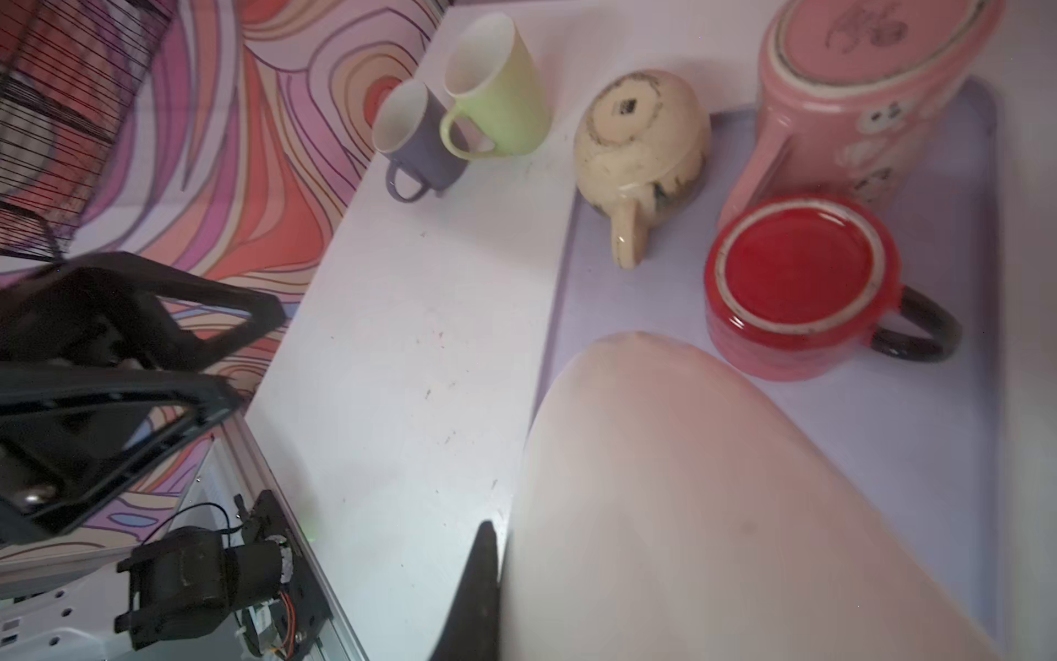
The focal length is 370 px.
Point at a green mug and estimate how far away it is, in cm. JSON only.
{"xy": [493, 86], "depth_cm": 33.3}
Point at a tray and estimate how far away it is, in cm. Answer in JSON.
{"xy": [900, 421], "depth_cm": 21.7}
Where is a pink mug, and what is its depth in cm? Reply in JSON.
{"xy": [864, 65], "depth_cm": 17.0}
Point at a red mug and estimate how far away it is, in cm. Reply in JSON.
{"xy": [801, 271], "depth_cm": 18.9}
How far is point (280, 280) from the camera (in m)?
0.62
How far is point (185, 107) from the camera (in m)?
0.47
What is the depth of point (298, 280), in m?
0.64
